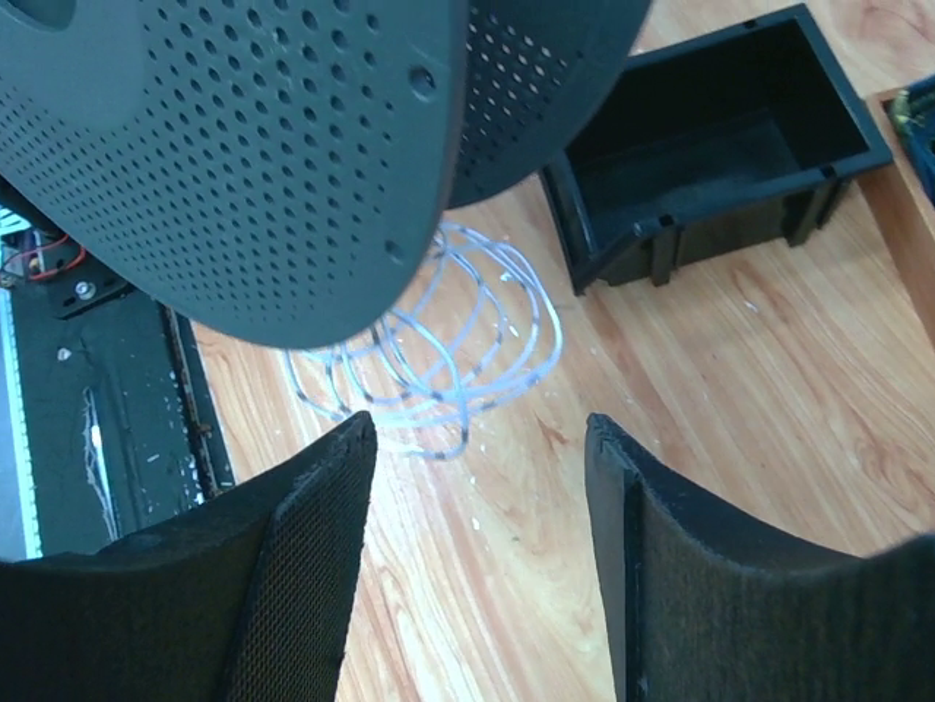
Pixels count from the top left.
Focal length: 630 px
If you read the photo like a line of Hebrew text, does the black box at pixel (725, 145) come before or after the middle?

before

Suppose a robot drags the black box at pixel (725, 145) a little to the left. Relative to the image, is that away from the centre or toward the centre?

toward the centre

